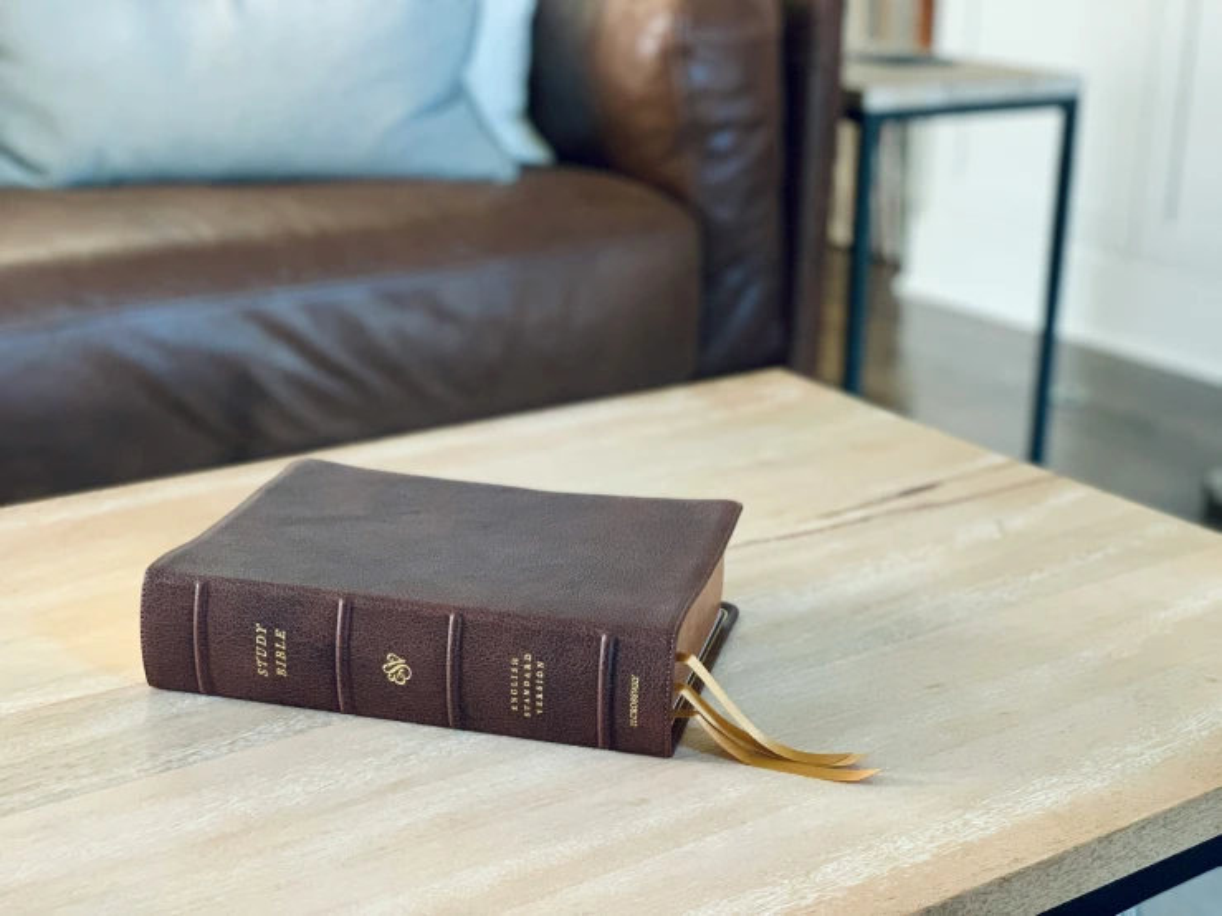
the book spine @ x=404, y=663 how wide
4.8 centimeters.

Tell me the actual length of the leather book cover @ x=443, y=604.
25.0 centimeters.

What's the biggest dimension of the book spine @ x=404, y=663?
22.2 centimeters.

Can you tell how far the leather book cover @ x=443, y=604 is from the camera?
87.9 centimeters.

